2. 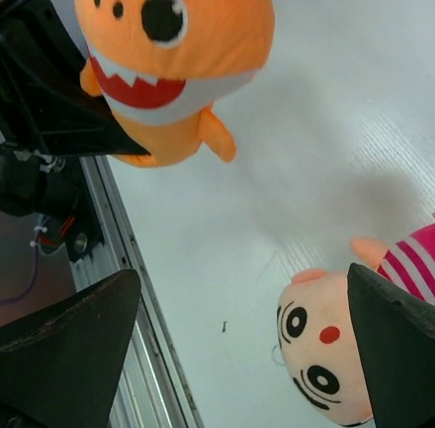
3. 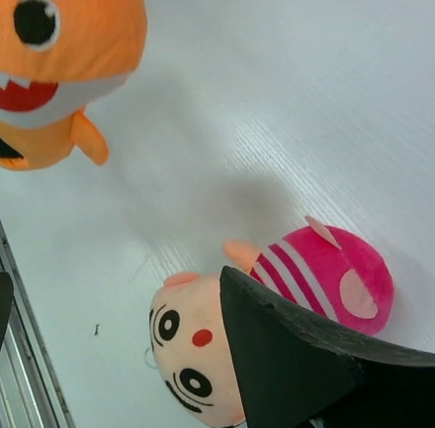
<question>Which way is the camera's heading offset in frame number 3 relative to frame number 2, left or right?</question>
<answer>Right.</answer>
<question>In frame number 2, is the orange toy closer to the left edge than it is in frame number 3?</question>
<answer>No.</answer>
